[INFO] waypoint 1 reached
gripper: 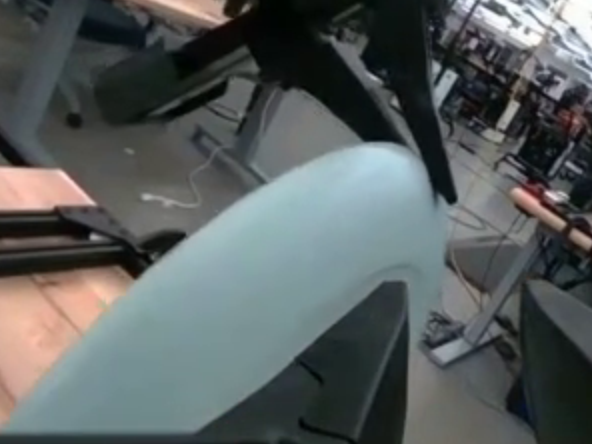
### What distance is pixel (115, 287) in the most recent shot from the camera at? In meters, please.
0.66

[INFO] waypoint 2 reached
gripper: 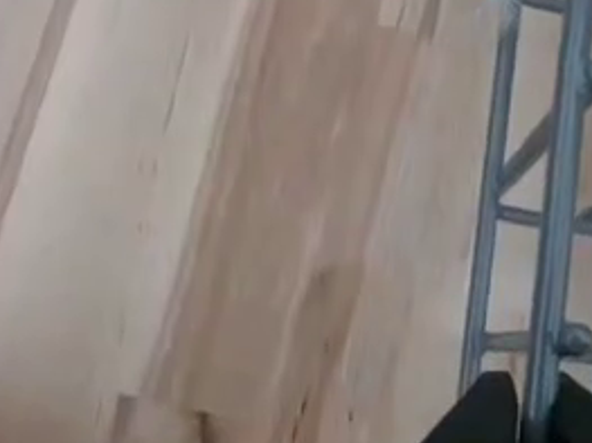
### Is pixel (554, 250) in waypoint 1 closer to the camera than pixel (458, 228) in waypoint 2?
No

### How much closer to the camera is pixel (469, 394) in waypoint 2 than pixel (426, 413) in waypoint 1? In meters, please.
2.16

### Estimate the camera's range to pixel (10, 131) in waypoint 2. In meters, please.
0.23

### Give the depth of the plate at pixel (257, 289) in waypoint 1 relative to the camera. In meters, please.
0.15

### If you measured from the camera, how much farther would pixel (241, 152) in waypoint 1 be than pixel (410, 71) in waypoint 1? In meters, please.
3.18

